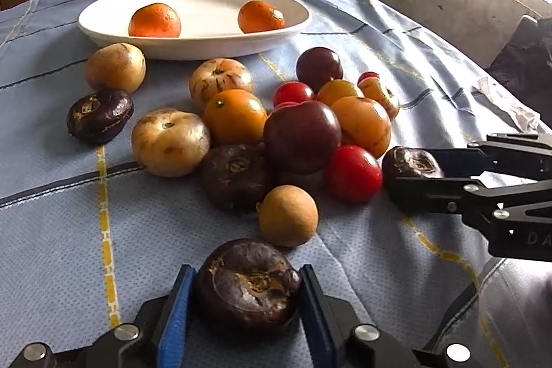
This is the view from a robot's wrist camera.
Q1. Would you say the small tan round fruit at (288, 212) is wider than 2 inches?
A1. Nope

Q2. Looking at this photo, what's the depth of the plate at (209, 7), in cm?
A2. 36.9 centimetres

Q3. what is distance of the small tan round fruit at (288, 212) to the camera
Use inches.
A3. 5.4 inches

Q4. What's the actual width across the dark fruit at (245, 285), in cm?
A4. 3.7 centimetres

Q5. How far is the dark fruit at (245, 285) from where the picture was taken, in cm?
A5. 10.8 centimetres

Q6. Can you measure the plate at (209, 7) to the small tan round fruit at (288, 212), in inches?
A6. 14.1 inches

